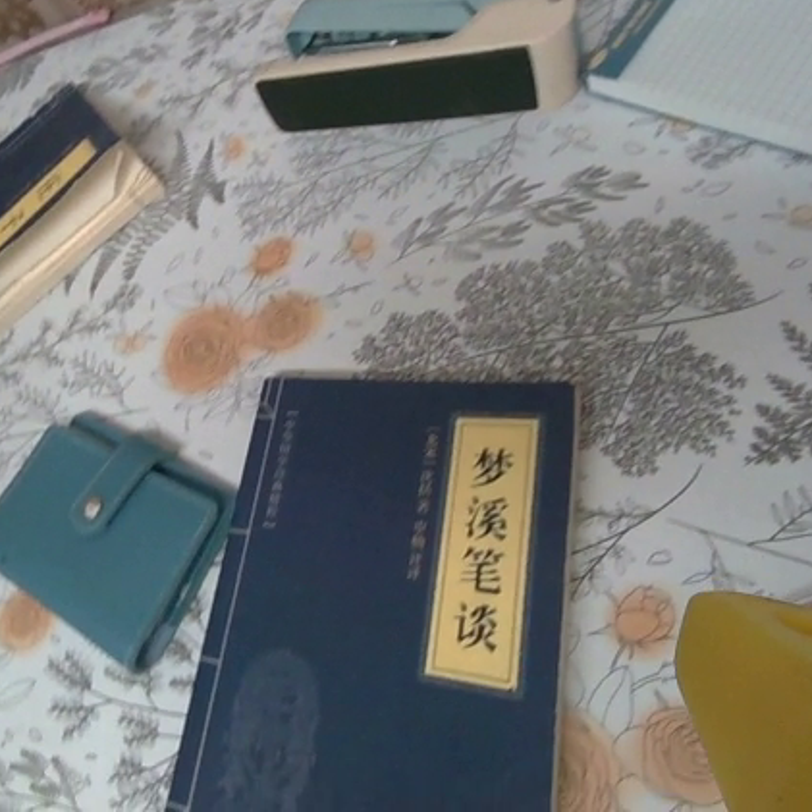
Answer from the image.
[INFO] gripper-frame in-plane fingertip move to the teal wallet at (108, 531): 3.1 in to the left / 5.1 in down
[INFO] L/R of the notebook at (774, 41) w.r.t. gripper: Right
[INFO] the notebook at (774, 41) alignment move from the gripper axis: 7.7 in to the right / 2.2 in up
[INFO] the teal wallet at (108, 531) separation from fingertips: 9.4 in
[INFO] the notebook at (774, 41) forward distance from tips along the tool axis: 10.1 in
